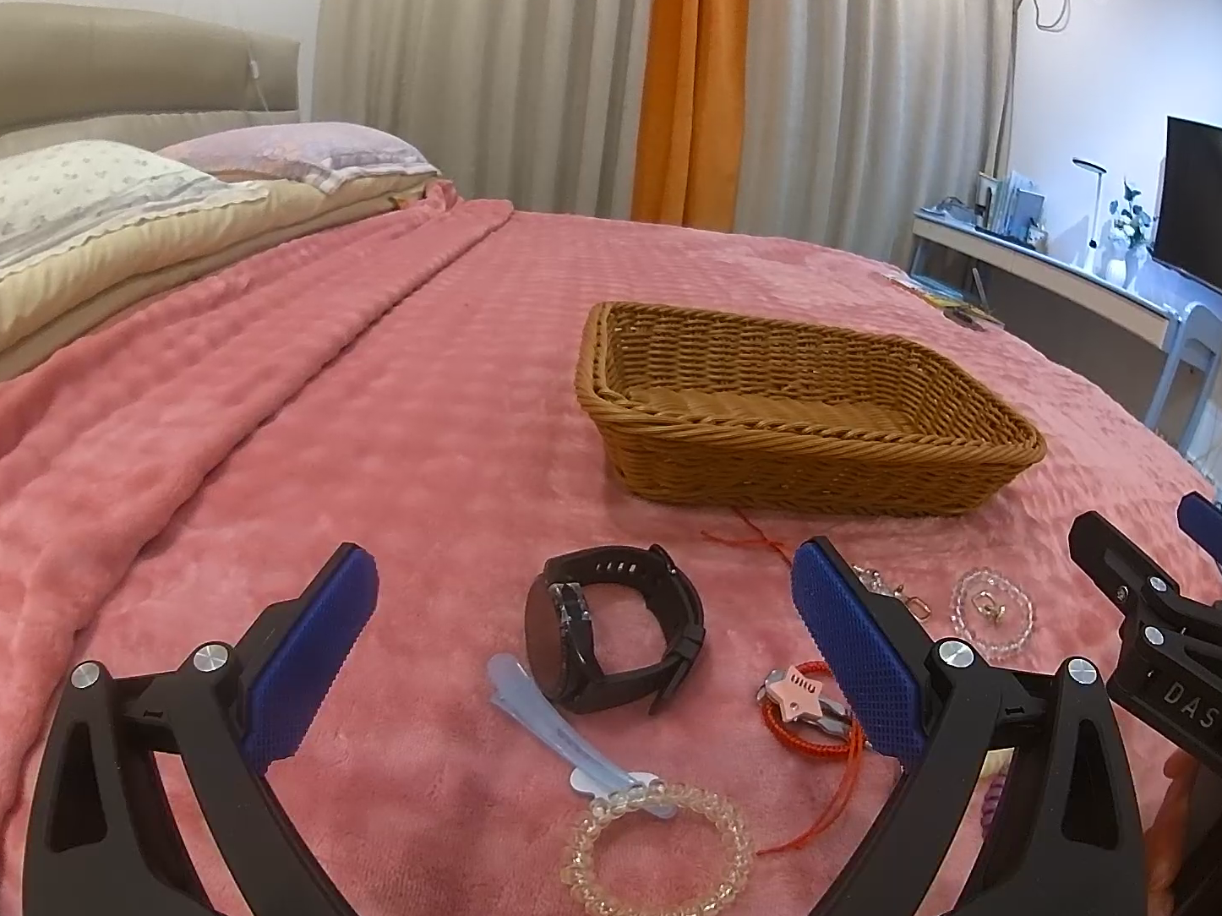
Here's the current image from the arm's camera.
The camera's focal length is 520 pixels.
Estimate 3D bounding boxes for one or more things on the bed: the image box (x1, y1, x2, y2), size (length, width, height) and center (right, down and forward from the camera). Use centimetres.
black smartwatch: [525, 545, 705, 714]; [6.9, 5.9, 3.6]; [0.3, 5.6, 17.8] cm

